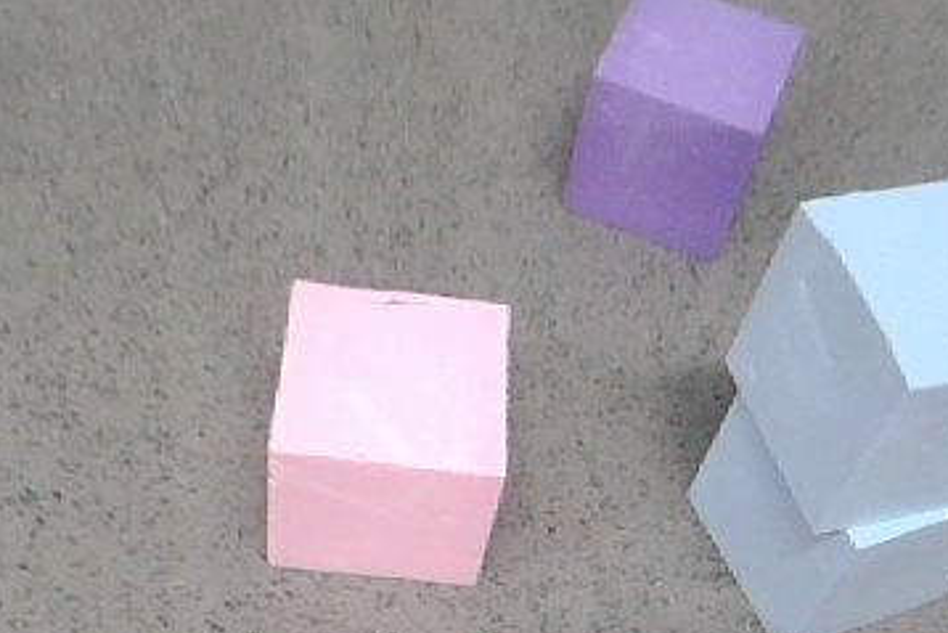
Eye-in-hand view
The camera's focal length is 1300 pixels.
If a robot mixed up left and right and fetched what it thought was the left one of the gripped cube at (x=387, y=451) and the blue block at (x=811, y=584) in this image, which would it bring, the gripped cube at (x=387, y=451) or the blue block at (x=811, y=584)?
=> the blue block
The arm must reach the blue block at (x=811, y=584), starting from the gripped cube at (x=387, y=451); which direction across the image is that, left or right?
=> right
